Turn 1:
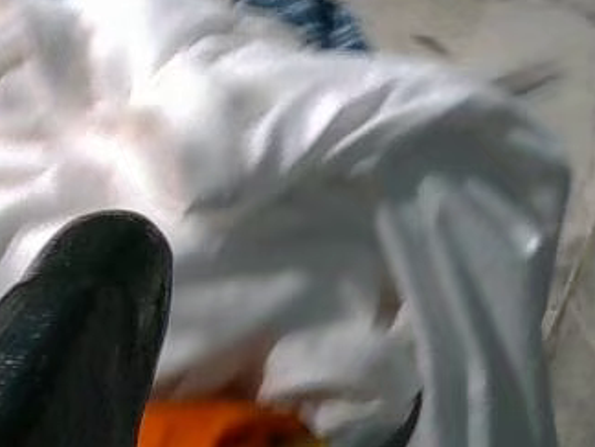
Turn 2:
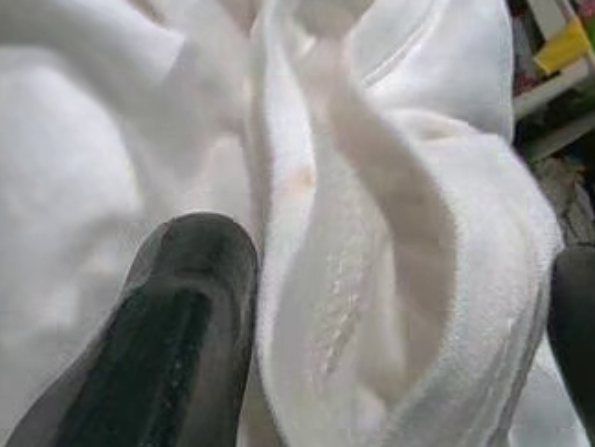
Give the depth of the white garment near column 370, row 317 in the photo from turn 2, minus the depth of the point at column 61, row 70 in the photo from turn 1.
-18.5cm

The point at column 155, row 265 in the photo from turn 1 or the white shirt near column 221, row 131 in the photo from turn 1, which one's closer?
the point at column 155, row 265 in the photo from turn 1

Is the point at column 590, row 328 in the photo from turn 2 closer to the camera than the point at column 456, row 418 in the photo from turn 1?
yes

